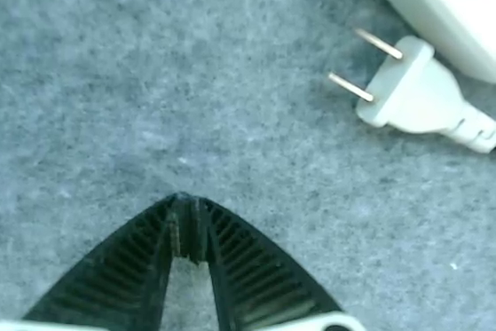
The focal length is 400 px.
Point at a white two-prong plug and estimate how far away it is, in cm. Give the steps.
Position in the image: (413, 96)
Endpoints: (407, 131), (428, 44)
Size in the image = sqrt((428 - 407)^2 + (131 - 44)^2) = 89 px
Real size: about 2.3 cm
Distance = focal length * real size / size in the image = 400 * 2.3 / 89 = 10.3 cm
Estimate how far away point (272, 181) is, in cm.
11.9
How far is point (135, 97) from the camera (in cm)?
11.1
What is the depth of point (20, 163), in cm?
11.6
